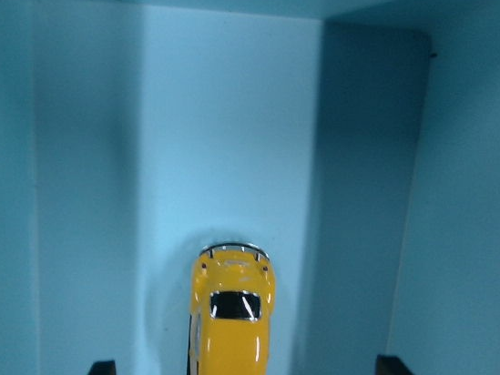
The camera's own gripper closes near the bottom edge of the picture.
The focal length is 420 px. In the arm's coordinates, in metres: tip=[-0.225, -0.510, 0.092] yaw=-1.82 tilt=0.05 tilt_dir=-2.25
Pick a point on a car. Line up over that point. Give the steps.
Car: pixel (232, 279)
Going straight down, the gripper lands at: (229, 314)
Gap right in the image ≈ 0.003 m
Gap up in the image ≈ 0.016 m
Image right, in the arm's axes = (cos(yaw), sin(yaw)) = (cos(-1.82), sin(-1.82)) = (-0.247, -0.969)
Image up, in the arm's axes = (-sin(yaw), cos(yaw)) = (0.969, -0.247)
Move = gap right · image right + gap up · image up = 0.003 · (-0.247, -0.969) + 0.016 · (0.969, -0.247) = (0.015, -0.007) m
New position = tip + move = (-0.225, -0.510) + (0.015, -0.007) = (-0.210, -0.517) m
Distance to move = √(0.015² + (-0.007)²) = 0.017 m
Lined up before the move (within 0.02 m)? 0.017 < 0.02, so yes
